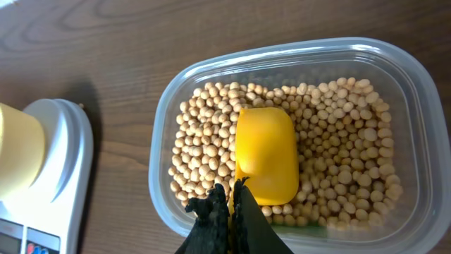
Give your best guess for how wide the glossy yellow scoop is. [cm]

3.5 centimeters.

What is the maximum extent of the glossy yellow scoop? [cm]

5.6 centimeters.

